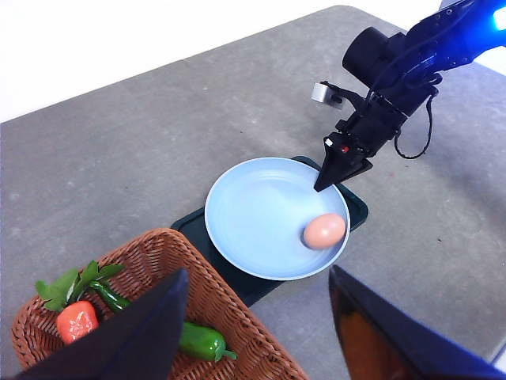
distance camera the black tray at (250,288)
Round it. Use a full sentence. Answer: From where the picture was taken, the black tray at (250,288) is about 47 centimeters away.
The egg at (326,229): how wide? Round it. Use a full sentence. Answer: The physical width of the egg at (326,229) comes out to 6 centimeters.
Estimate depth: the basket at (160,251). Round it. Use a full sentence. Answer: The camera depth at the basket at (160,251) is 45 centimeters.
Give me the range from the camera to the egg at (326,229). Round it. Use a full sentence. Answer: The distance from the camera to the egg at (326,229) is 49 centimeters.
